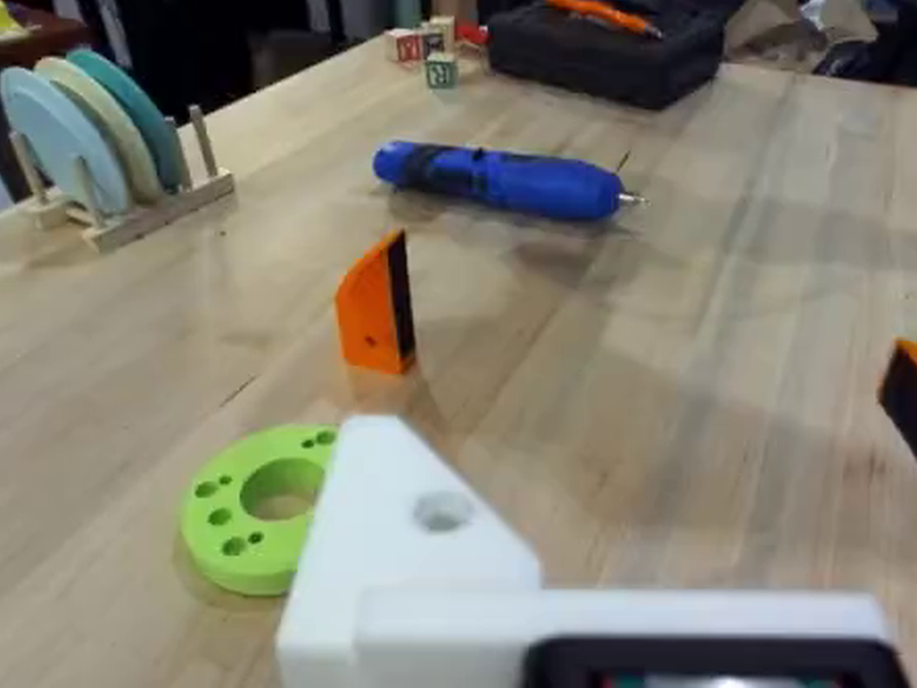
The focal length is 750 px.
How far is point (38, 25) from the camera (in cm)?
142.4
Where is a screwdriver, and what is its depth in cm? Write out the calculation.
Location: (542, 184)
Edge pixels: (375, 167), (644, 198)
Size in pixels = sqrt((644 - 375)**2 + (198 - 167)**2) = 271 px
True size ~ 22.1 cm
Distance = focal length * true size / size in pixels = 750 * 22.1 / 271 = 61.2 cm
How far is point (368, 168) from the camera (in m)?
0.674
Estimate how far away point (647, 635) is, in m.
0.097
